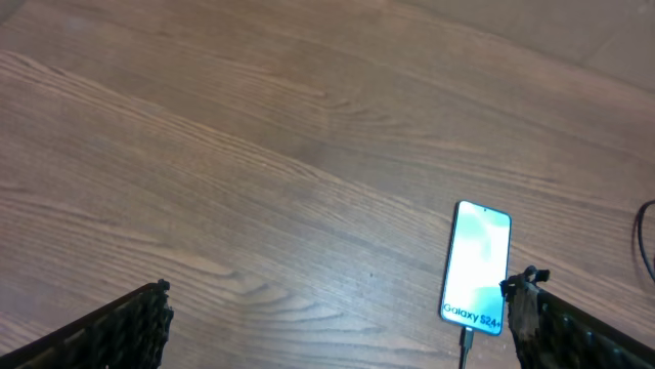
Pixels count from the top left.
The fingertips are 0.304m off the work surface.
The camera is 0.404m above the work surface.
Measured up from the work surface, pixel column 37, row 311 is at 0.000m.
